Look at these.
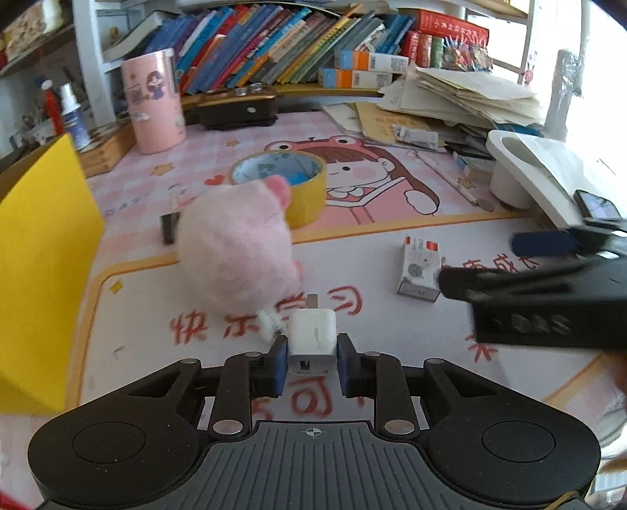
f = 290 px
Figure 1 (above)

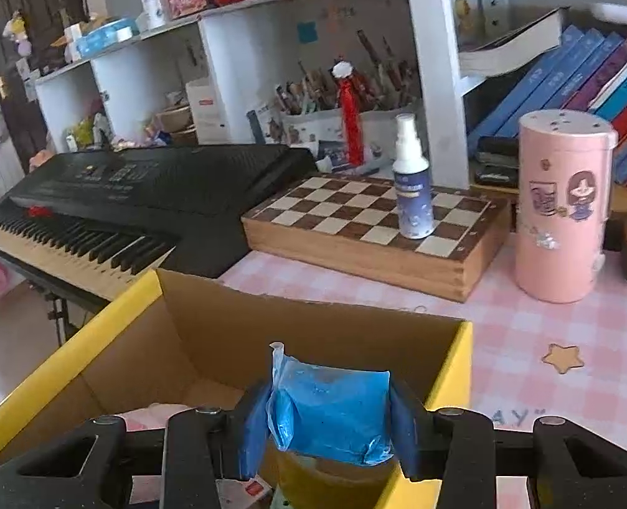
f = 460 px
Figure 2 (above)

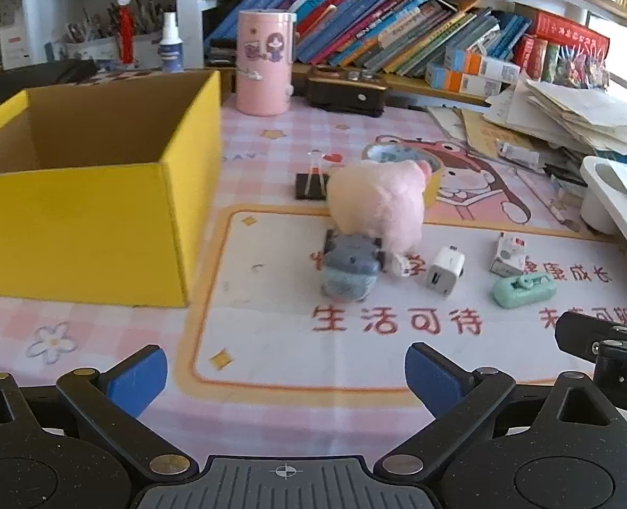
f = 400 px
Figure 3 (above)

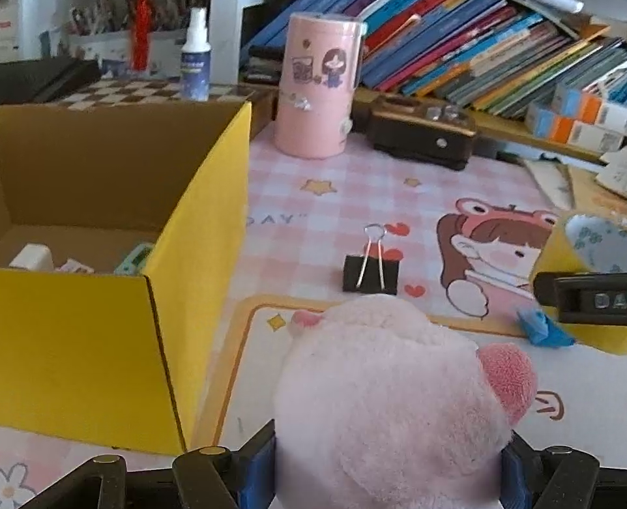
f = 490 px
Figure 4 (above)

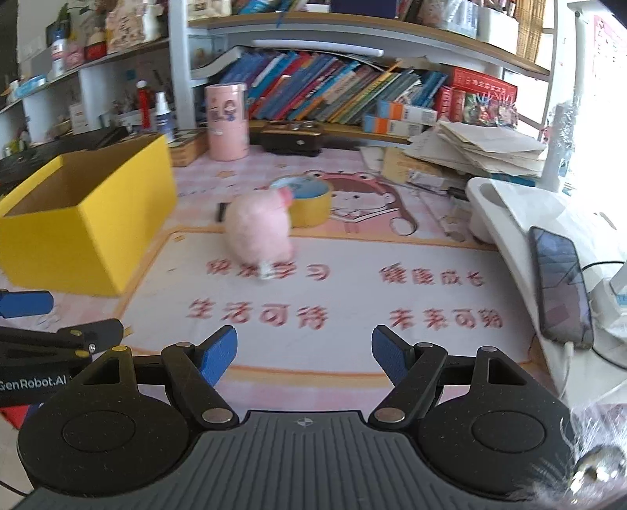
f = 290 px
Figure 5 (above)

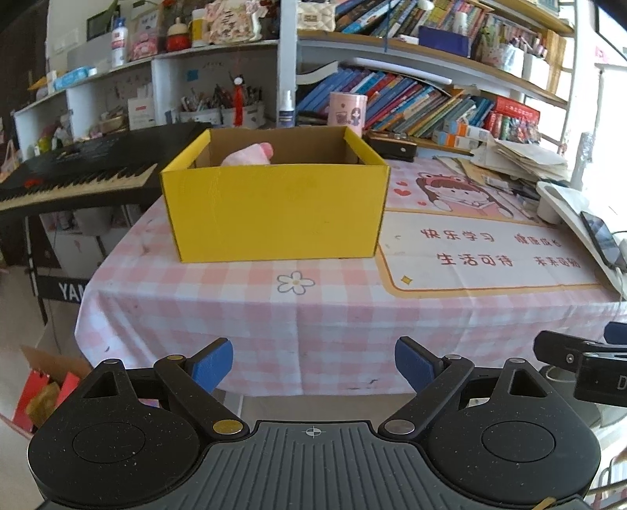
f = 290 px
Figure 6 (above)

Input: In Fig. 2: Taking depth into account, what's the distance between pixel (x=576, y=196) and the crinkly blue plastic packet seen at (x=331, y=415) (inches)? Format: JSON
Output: {"estimate_in": 12.1}
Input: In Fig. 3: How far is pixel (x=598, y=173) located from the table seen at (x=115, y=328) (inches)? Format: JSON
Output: {"estimate_in": 21.8}
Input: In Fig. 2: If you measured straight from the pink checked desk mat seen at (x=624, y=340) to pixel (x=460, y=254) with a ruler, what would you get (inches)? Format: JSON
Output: {"estimate_in": 6.5}
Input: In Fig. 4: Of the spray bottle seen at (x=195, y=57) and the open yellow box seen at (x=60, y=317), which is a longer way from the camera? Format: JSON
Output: {"estimate": "spray bottle"}
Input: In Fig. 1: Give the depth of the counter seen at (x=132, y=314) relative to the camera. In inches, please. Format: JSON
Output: {"estimate_in": 7.4}
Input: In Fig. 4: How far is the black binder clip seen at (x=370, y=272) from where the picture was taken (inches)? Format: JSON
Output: {"estimate_in": 14.0}
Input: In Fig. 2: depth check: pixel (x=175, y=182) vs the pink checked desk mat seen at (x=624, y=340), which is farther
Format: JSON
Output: {"estimate": "pixel (x=175, y=182)"}
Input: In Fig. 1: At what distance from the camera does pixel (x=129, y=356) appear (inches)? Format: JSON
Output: {"estimate_in": 6.5}
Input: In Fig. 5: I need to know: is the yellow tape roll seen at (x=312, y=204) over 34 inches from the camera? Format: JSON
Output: {"estimate": false}
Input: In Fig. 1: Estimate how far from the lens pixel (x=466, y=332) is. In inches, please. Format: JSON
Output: {"estimate_in": 7.3}
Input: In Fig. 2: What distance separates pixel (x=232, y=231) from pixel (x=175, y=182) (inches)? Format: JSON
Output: {"estimate_in": 8.1}
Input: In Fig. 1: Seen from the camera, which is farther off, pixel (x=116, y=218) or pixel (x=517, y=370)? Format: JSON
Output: {"estimate": "pixel (x=116, y=218)"}
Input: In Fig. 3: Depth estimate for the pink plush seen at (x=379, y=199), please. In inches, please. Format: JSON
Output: {"estimate_in": 11.5}
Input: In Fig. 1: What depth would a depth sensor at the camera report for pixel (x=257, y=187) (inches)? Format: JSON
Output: {"estimate_in": 6.1}
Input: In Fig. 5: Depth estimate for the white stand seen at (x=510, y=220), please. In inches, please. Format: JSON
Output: {"estimate_in": 11.9}
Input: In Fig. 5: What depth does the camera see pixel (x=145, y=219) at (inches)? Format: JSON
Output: {"estimate_in": 13.2}
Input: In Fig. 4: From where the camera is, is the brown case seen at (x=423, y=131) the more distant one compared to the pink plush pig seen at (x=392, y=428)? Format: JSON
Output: {"estimate": true}
